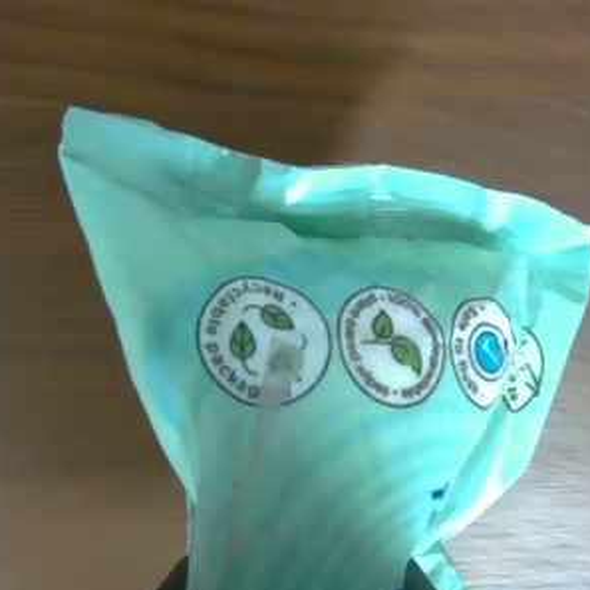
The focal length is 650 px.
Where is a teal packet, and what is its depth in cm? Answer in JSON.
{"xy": [346, 300], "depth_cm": 8.8}
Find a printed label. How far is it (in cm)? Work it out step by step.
Position in the image: (259, 310)
Endpoints: (220, 384), (305, 299)
Span in pixels = sqrt((305 - 220)^2 + (384 - 299)^2) = 120 px
True span: about 1.6 cm
Distance = focal length * true span / span in pixels = 650 * 1.6 / 120 = 8.7 cm
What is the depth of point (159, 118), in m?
0.124
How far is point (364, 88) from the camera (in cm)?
12.8
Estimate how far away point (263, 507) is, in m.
0.076
